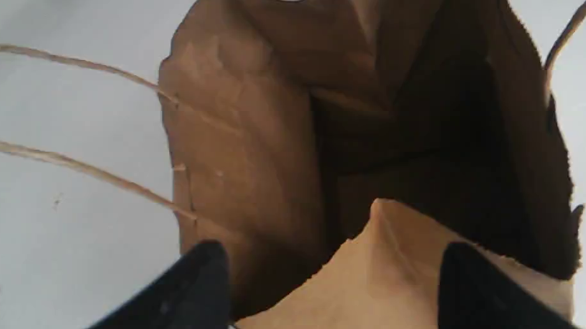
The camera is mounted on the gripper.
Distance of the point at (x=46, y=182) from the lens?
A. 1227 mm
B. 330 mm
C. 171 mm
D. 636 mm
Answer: D
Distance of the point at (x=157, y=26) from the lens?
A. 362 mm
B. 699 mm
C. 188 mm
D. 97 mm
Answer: B
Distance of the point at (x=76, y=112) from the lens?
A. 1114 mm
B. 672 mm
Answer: B
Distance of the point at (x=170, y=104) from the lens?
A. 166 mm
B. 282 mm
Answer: B
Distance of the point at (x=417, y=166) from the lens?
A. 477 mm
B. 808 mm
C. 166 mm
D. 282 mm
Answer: A
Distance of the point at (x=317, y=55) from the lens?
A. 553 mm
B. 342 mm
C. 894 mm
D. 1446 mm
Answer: B
